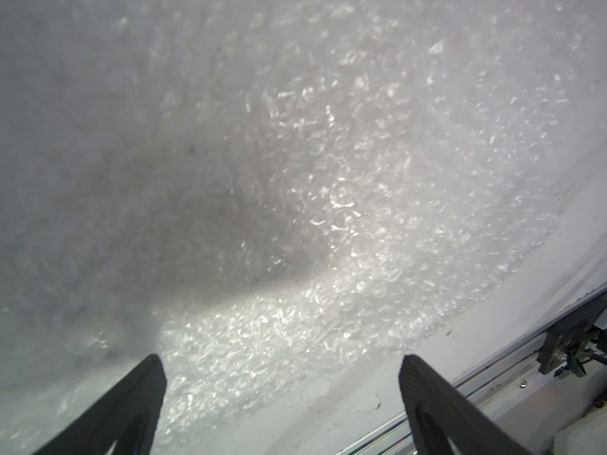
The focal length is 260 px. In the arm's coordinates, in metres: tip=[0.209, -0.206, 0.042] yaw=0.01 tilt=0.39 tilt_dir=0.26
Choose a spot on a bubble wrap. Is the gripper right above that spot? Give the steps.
Bubble wrap: pixel (240, 187)
Where the gripper would land: (266, 319)
Error right in the image ≈ -0.009 m
Error up in the image ≈ 0.060 m
Image right, in the arm's axes = (cos(yaw), sin(yaw)) = (cos(0.01), sin(0.01)) = (1.000, 0.010)
Image up, in the arm's axes = (-sin(yaw), cos(yaw)) = (-0.010, 1.000)
Move = error right · image right + error up · image up = -0.009 · (1.000, 0.010) + 0.060 · (-0.010, 1.000) = (-0.010, 0.060) m
New position = tip + move = (0.209, -0.206) + (-0.010, 0.060) = (0.199, -0.146) m
Length of the move = √((-0.010)² + 0.060²) = 0.061 m
Lined up (within 0.02 m)? 0.061 ≥ 0.02, so no
